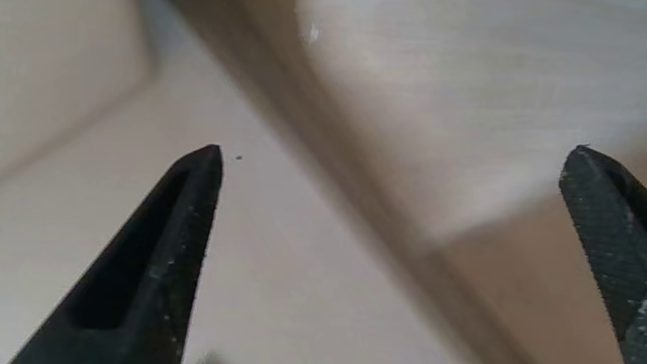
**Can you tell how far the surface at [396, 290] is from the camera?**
The camera is 68.5 centimetres from the surface at [396, 290].

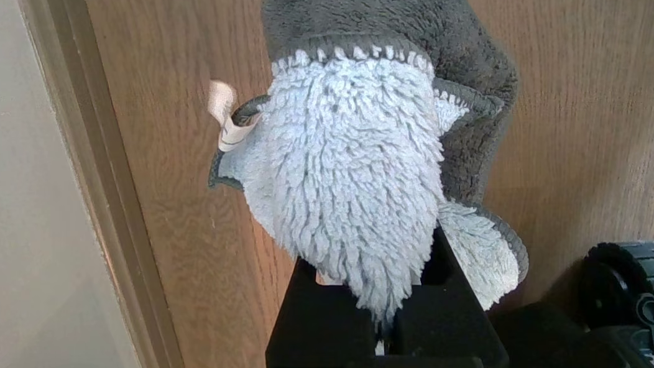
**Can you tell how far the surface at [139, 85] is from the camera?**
The camera is 42.9 centimetres from the surface at [139, 85].

